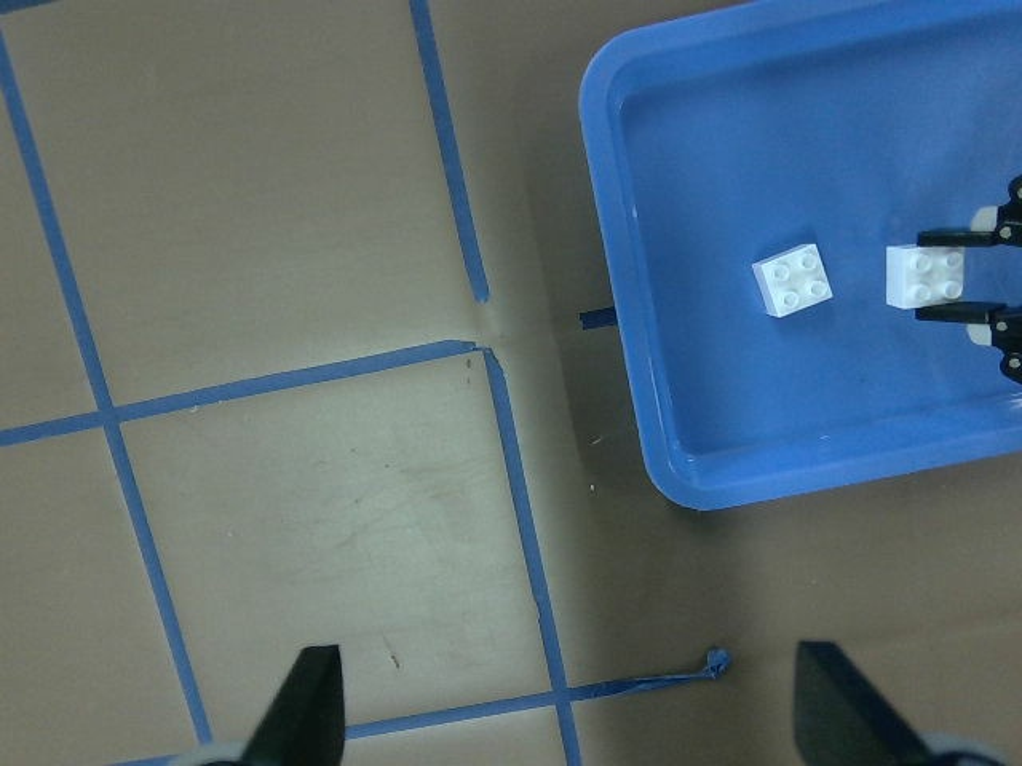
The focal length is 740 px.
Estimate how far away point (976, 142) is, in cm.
41.5
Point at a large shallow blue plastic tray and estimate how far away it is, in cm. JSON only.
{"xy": [754, 131], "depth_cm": 41.6}
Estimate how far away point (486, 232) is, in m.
0.432
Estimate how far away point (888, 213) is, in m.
0.423
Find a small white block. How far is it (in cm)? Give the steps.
Position in the image: (792, 283)
Endpoints: (763, 291), (822, 269)
Size in pixels = sqrt((822 - 763)^2 + (291 - 269)^2) = 63 px
True size ≈ 3.5 cm
Depth = focal length * true size / size in pixels = 740 * 3.5 / 63 = 41.1 cm
